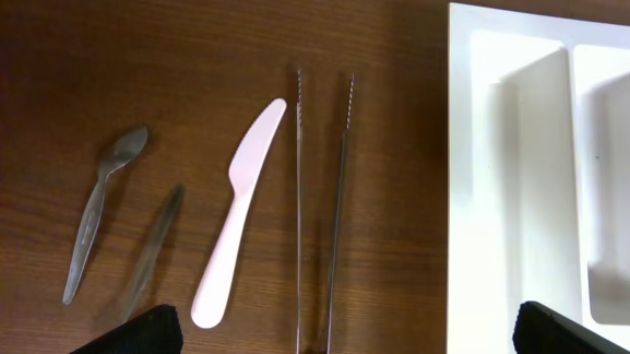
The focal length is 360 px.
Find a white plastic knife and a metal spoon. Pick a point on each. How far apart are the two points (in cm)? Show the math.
White plastic knife: at (248, 158), depth ≈ 26.2 cm
Metal spoon: at (127, 148), depth ≈ 25.6 cm
Offset across the image ≈ 8.7 cm
Depth offset = 26.2 − 25.6 = 0.6 cm
Straight-line distance = √(offset across the image² + depth offset²) = √(8.7² + 0.6²) = 8.7 cm
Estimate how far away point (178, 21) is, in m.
0.279
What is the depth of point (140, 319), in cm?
8.1
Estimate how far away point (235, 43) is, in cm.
28.0
